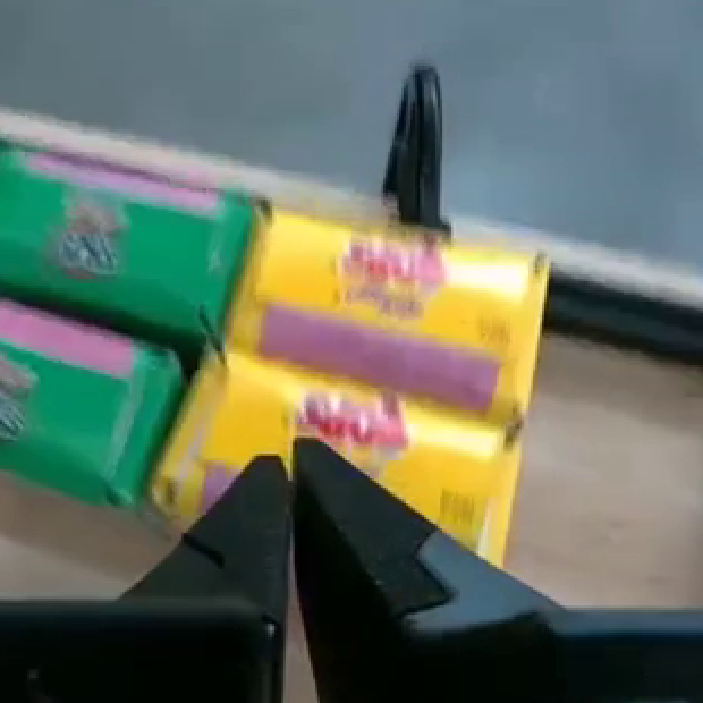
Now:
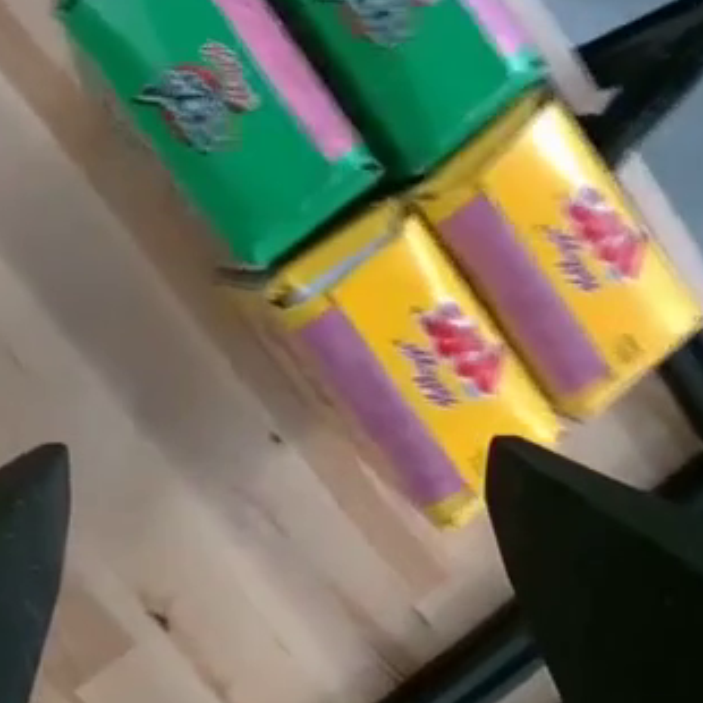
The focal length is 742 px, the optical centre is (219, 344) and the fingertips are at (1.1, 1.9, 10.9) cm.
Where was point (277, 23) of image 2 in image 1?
[26, 311]
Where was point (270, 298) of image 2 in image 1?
[161, 499]
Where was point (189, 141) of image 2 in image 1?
[1, 439]
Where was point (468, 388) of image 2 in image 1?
[381, 452]
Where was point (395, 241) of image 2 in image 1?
[227, 382]
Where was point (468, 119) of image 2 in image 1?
[214, 269]
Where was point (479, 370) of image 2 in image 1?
[382, 431]
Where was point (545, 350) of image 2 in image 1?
[435, 382]
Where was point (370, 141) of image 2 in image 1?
[154, 339]
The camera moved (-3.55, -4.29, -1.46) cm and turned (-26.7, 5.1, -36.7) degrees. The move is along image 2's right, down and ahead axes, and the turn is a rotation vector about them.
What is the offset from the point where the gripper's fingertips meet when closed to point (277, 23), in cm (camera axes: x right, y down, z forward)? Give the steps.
In image 1: (26, 311)
Lens distortion: small
Corrected for the turn = (26, 311) rotated by (26.7, -5.1, 36.7) degrees = (110, -219)
Parallax in y = -219 - 23 = -242 px
Pixels from centre = -219 - 344 = -563 px
Depth = (focal length * move down - pixels from centre * move ahead) / parallax = (742 * (-4.29) - (-563) * (-1.46)) / (-242) = (-3183.18 - 821.98) / (-242) = -4005.16 / (-242) = 16.6 cm
Right of the camera = (x - centre x) * depth / focal length = (277 - 219) * 16.6 / 742 = 1.3 cm
Down from the camera = (y - centre y) * depth / focal length = (23 - 344) * 16.6 / 742 = -7.2 cm
From the fingertips = (right, down, depth) - fingertips = (1.3, -7.2, 16.6) - (1.1, 1.9, 10.9) = (0.2, -9.1, 5.7) cm
If I closed now, would that point be between the fingertips? no
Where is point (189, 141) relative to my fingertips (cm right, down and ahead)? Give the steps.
In image 1: (1, 439)
Lens distortion: small
Corrected for the turn = (1, 439) rotated by (26.7, -5.1, 36.7) degrees = (8, -94)
Parallax in y = -94 - 141 = -235 px
Pixels from centre = -94 - 344 = -438 px
Depth = (focal length * move down - pixels from centre * move ahead) / parallax = (742 * (-4.29) - (-438) * (-1.46)) / (-235) = (-3183.18 - 639.48) / (-235) = -3822.66 / (-235) = 16.3 cm
Right of the camera = (x - centre x) * depth / focal length = (189 - 219) * 16.3 / 742 = -0.7 cm
Down from the camera = (y - centre y) * depth / focal length = (141 - 344) * 16.3 / 742 = -4.5 cm
From the fingertips = (right, down, depth) - fingertips = (-0.7, -4.5, 16.3) - (1.1, 1.9, 10.9) = (-1.8, -6.4, 5.4) cm
If I closed now, would that point be between the fingertips? no
